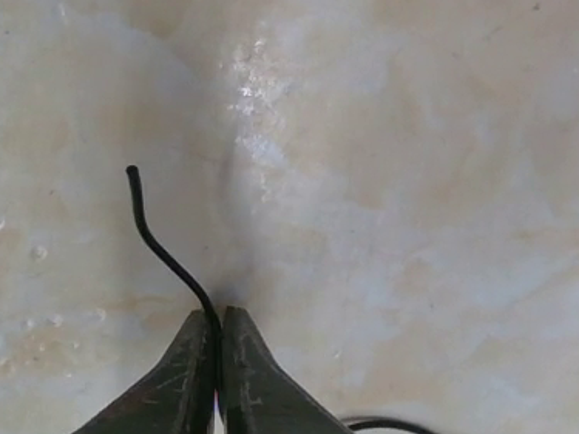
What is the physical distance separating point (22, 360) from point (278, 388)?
74 millimetres

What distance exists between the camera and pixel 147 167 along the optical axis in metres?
0.136

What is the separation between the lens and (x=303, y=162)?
0.469 ft

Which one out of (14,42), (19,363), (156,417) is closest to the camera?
(156,417)

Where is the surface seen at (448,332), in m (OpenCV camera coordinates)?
(0.038, 0.028, 0.166)

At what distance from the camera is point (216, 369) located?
4.56 inches

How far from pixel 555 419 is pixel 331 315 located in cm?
7.4

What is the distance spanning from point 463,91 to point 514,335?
0.212ft

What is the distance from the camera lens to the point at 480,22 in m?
0.141

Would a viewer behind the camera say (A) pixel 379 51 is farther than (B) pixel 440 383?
No

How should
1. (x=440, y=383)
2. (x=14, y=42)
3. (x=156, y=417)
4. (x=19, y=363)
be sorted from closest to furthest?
1. (x=156, y=417)
2. (x=14, y=42)
3. (x=19, y=363)
4. (x=440, y=383)

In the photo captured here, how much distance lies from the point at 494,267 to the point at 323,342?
0.044 metres

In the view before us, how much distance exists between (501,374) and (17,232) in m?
0.123

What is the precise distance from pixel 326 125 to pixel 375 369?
0.206 feet

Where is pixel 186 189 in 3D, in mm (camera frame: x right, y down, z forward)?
(-22, -6, 139)

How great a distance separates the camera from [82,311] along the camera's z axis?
14.3 centimetres

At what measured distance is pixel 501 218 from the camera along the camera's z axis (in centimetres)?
15.8

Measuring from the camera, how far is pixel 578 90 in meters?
0.152

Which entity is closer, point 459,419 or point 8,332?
point 8,332

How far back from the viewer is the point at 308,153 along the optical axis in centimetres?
14.3

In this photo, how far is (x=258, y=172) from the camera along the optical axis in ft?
0.464

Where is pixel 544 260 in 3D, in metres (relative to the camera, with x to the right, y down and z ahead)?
(0.061, 0.010, 0.165)

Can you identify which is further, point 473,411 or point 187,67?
point 473,411
